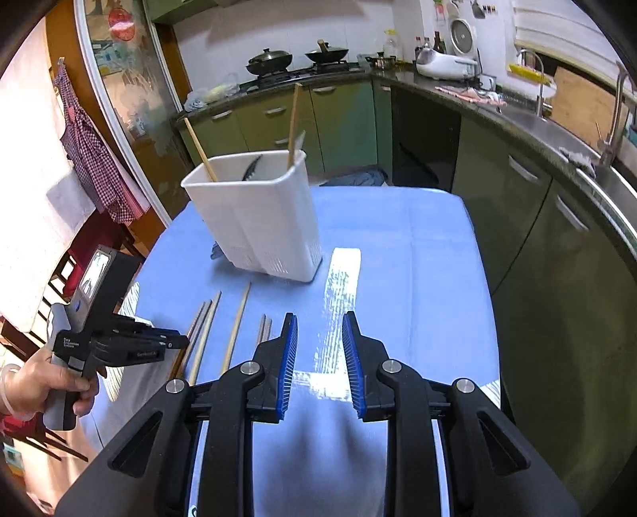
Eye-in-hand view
Prompt: Quick sanity check: the white holder @ <258, 222> more than 0.1 meters out from the camera?
Response: yep

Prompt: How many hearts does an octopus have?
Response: Three hearts

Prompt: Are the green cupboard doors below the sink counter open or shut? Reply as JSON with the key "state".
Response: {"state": "shut"}

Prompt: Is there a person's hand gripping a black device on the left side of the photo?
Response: Yes, a hand on the left is holding a black handheld device.

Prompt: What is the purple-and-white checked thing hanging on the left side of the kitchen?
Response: It looks like a checked apron or similar garment.

Prompt: Okay, the blue-covered table @ <430, 254> versus the surface at <289, 168>: which one's closer to the camera?
Response: the surface at <289, 168>

Prompt: need distance the white holder @ <258, 222> to the blue-covered table @ <430, 254>
Give it in metres.
Response: 0.232 meters

